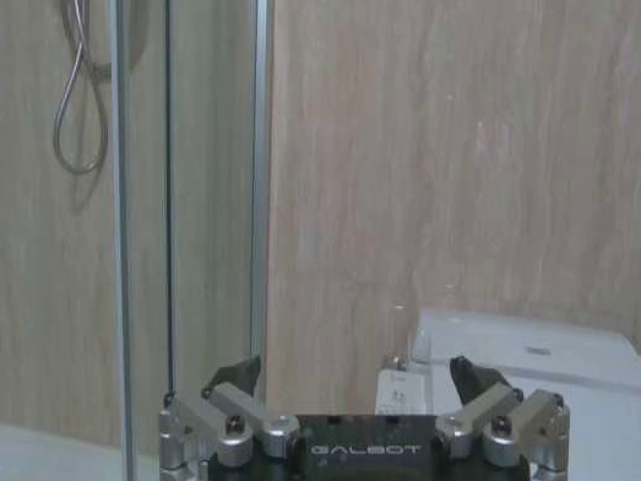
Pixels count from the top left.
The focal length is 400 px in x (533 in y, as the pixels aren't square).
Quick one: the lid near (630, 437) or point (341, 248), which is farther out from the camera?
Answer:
Point (341, 248)
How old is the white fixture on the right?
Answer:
Can't tell from the photo.
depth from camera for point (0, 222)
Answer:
1.130m
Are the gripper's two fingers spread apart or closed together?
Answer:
The two fingers are spread apart.
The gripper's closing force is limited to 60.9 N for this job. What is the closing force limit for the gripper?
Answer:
The closing force limit is 60.9 N.
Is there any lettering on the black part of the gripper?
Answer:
Yes, there is lettering on it.
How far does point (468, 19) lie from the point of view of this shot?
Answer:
0.854m
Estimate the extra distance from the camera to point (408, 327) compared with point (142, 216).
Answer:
0.390m
